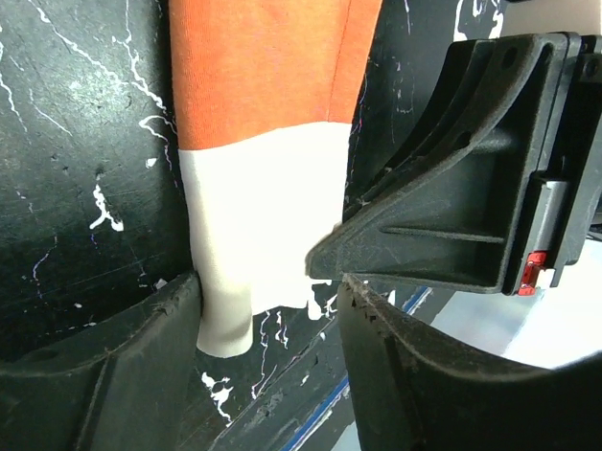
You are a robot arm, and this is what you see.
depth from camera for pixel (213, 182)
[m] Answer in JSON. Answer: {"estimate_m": 0.127}
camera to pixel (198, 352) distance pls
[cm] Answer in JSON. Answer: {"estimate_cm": 16.3}
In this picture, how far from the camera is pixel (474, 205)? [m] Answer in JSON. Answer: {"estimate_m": 0.175}
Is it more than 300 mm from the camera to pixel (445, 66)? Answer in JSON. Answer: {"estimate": false}
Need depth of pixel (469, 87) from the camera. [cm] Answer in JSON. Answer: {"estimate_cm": 17.8}
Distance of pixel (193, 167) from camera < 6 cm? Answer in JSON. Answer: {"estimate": false}
